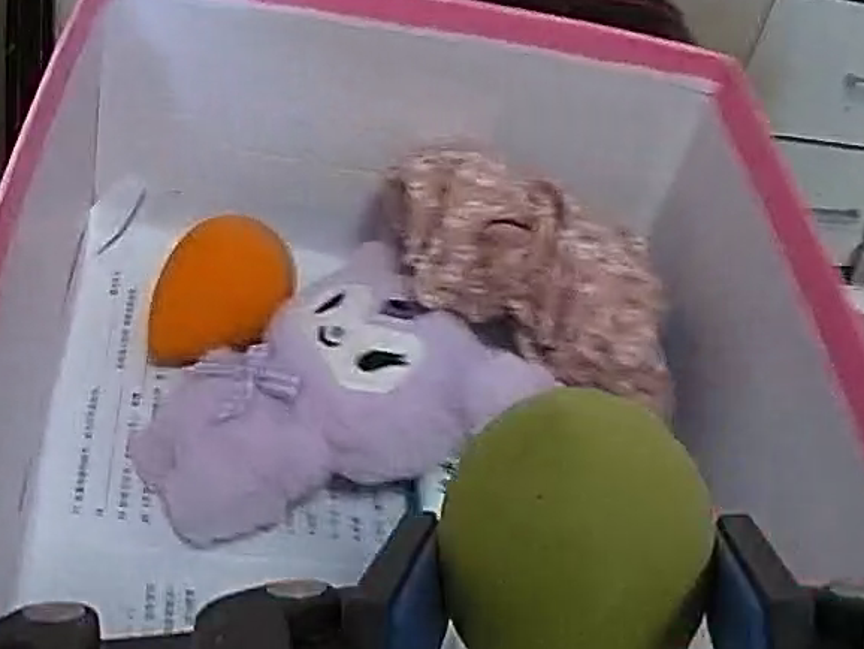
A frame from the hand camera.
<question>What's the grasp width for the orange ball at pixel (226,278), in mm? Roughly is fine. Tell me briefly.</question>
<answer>54 mm or so.</answer>
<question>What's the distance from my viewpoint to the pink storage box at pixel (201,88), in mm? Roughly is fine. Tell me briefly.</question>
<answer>Close to 339 mm.</answer>
